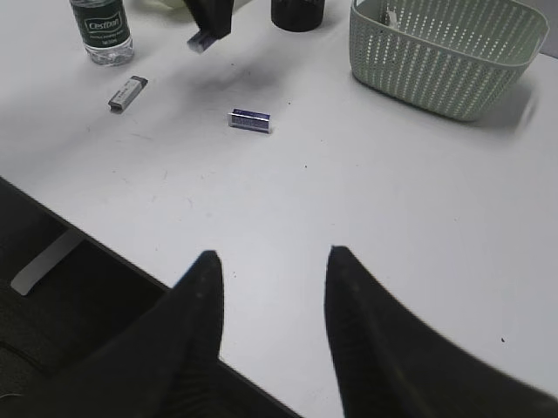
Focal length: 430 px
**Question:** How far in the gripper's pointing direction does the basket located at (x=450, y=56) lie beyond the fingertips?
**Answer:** 348 millimetres.

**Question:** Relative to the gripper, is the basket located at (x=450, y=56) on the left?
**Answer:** No.

